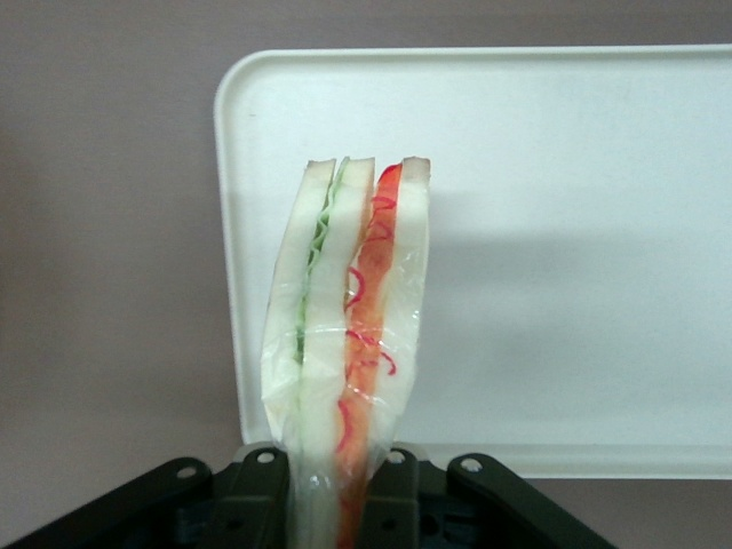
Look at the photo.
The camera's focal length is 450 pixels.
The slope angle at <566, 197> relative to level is 1°.
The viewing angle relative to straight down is 13°.
